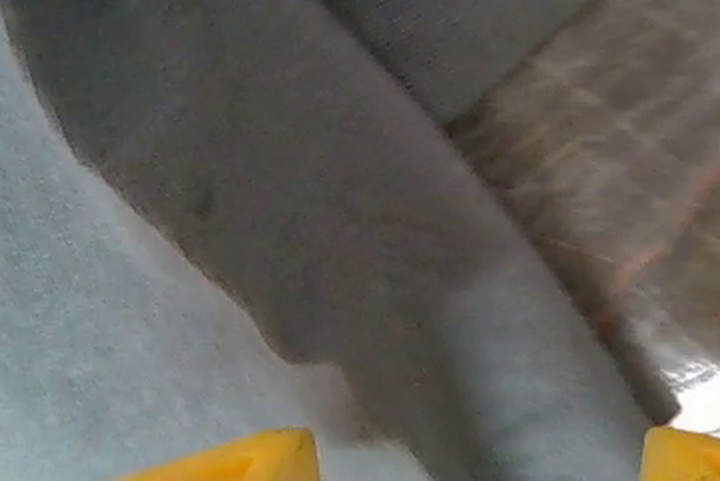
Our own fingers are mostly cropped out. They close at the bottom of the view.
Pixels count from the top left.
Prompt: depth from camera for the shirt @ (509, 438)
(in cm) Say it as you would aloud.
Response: Eleven centimetres

